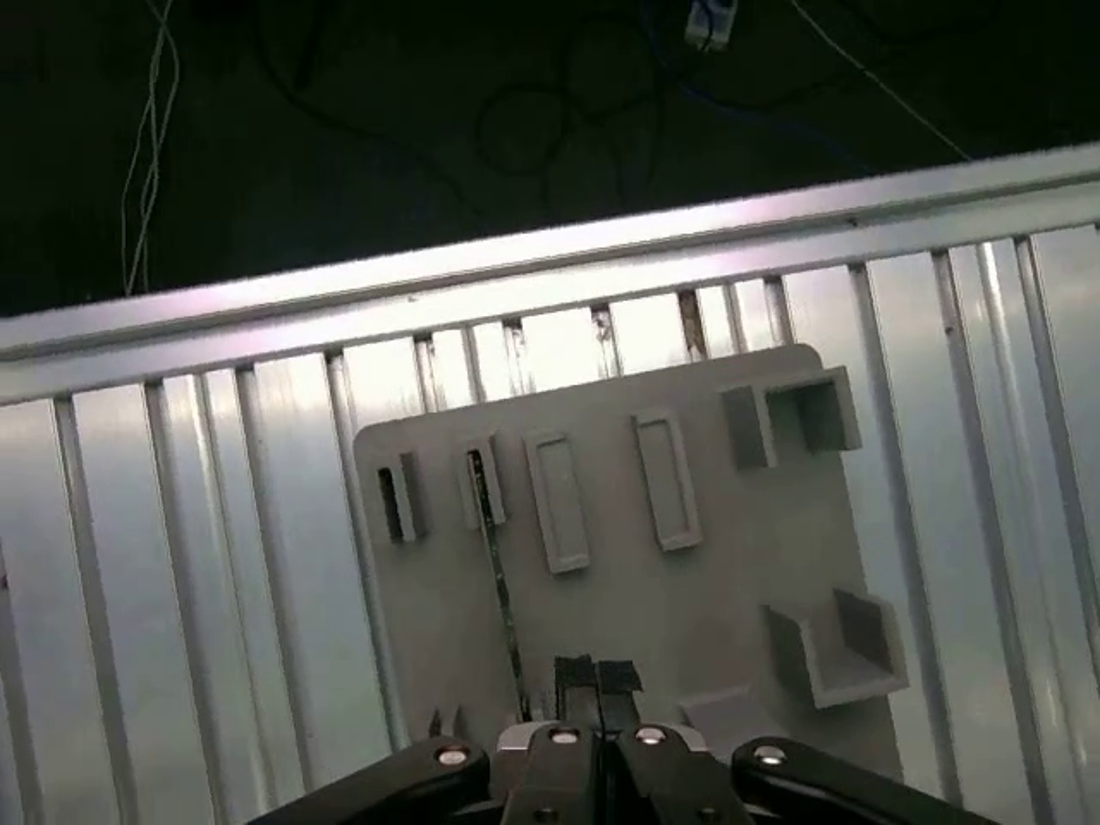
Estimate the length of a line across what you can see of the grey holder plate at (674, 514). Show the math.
Physical span ≈ 20.6 cm
Opposite edges: (393, 644), (859, 555)
Apparent span = sqrt((859 - 393)^2 + (644 - 555)^2) = 474 px
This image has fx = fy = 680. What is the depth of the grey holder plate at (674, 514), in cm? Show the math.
Distance from the camera = focal length * physical span / apparent span = 680 * 20.6 / 474 = 29.6 cm
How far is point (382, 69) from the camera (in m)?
1.127
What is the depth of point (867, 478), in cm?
30.5
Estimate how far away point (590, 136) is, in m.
1.135
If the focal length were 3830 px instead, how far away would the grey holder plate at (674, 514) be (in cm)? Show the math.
Distance from the camera = focal length * physical span / apparent span = 3830 * 20.6 / 474 = 166.5 cm
